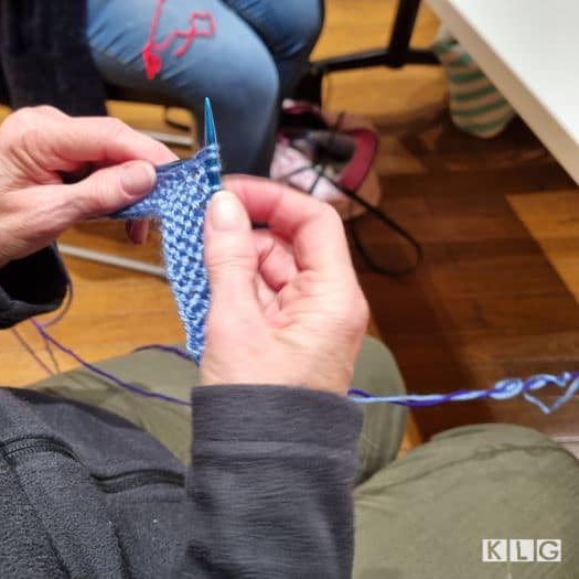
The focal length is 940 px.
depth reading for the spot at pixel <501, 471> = 68.4 centimeters
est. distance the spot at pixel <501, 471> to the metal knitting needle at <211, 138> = 33.2 centimeters
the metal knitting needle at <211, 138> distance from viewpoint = 55.9 centimeters
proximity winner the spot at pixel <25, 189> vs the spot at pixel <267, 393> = the spot at pixel <267, 393>
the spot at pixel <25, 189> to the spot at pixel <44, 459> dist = 19.2 centimeters
